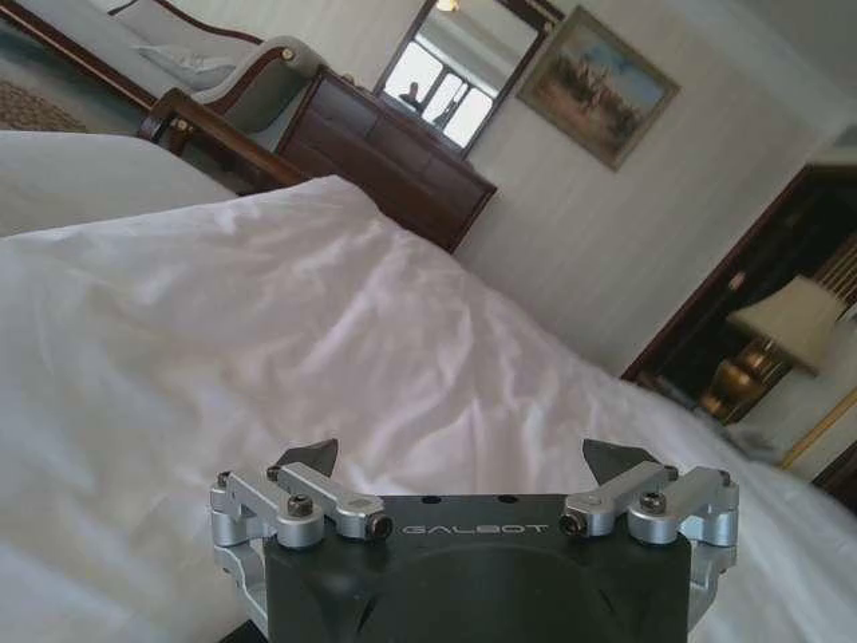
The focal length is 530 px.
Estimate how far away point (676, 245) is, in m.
3.465
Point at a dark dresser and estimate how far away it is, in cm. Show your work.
Pixel: (343, 133)
Opposite edges: (297, 111), (480, 210)
Size in pixels = √((480 − 297)² + (210 − 111)²) = 208 px
True size ≈ 112.7 cm
Depth = focal length × true size / size in pixels = 530 × 112.7 / 208 = 287.2 cm
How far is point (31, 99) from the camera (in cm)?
234.9
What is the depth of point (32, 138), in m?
1.035
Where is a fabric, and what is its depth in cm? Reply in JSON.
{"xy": [180, 344], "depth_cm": 43.4}
